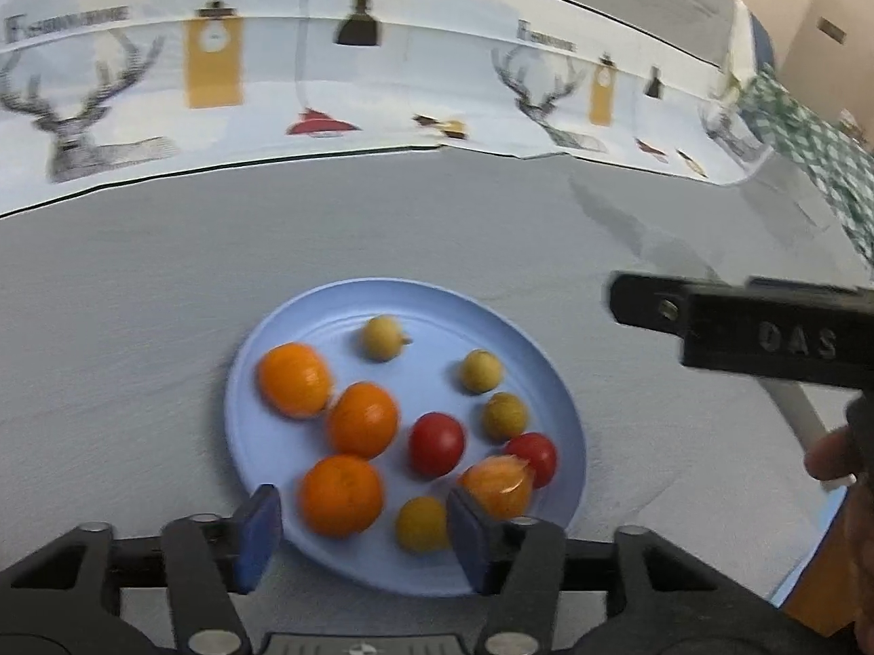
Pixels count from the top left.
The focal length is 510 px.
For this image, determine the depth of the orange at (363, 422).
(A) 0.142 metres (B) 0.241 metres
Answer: B
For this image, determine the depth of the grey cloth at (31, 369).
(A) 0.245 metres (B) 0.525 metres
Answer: A
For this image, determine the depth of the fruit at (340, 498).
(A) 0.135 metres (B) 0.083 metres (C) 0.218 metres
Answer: C
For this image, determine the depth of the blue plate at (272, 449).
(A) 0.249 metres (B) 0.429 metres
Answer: A
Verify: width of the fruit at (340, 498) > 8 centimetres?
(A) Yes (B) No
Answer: B
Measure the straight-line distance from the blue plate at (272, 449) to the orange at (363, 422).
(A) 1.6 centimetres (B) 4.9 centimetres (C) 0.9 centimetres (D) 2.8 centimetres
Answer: B
